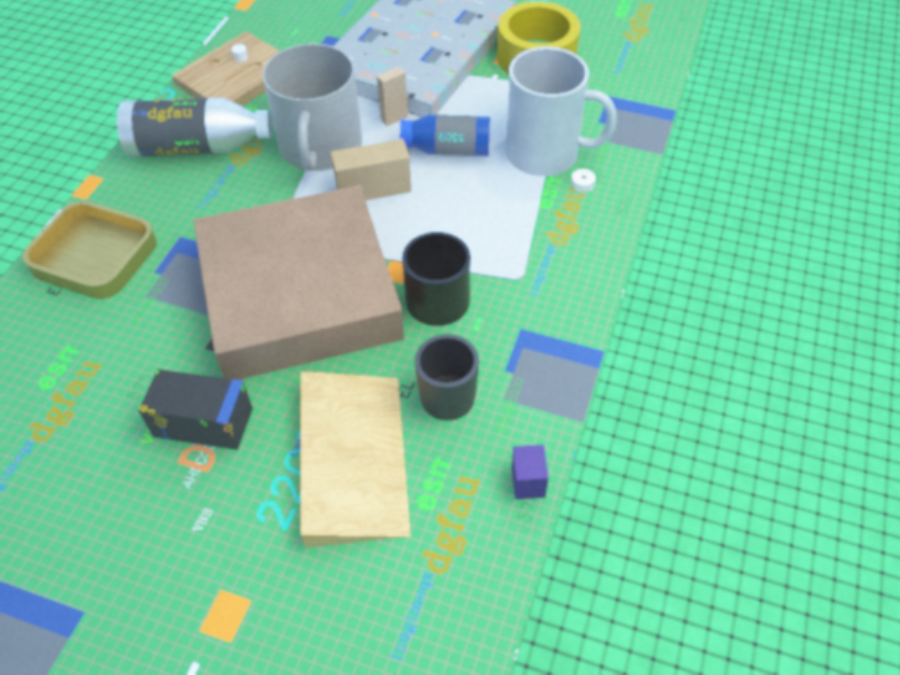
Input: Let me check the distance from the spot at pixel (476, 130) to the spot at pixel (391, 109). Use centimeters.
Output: 11cm
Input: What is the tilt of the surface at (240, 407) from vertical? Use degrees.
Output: 1 deg
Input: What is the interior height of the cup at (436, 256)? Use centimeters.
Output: 6cm
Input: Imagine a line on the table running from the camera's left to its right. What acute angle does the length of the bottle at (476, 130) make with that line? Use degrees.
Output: 3 deg
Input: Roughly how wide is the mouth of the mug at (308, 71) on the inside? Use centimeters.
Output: 9cm
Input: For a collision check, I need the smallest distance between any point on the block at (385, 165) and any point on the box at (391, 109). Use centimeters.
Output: 8cm
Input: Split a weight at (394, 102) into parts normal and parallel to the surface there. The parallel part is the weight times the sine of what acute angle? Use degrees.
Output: 90 deg
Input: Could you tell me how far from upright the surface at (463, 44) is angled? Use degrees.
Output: 90 deg
